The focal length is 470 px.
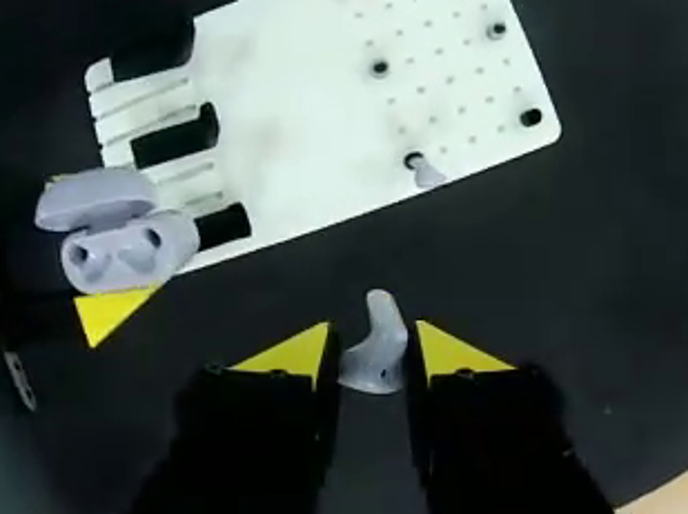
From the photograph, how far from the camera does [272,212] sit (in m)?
0.291

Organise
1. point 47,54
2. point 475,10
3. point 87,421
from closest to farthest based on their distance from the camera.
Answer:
point 475,10, point 47,54, point 87,421

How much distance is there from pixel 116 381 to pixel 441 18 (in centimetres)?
34.9

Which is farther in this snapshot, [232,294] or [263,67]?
[232,294]

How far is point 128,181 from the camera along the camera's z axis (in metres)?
0.141

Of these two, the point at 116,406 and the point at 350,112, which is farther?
the point at 116,406

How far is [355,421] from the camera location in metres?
0.318

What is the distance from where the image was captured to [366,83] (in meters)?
0.274

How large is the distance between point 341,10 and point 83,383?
341 millimetres

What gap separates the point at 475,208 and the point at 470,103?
0.066m

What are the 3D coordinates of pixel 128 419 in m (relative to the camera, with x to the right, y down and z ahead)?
(-0.169, 0.135, 0.331)

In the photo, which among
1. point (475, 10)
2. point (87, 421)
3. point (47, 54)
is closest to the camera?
point (475, 10)

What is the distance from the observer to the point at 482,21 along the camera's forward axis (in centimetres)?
26.3

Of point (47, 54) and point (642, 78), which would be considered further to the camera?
point (47, 54)

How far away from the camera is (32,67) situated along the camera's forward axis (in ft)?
0.966

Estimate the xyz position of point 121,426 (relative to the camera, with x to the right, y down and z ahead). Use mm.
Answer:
(-177, 143, 332)

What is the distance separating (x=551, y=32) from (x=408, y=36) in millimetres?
99

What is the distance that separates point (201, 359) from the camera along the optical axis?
315 mm

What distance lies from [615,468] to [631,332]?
126 mm

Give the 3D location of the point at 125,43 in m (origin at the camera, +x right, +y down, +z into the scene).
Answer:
(-0.161, -0.143, 0.286)

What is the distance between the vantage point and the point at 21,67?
0.968ft

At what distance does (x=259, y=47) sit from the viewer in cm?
27.5

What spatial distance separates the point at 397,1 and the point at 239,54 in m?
0.108
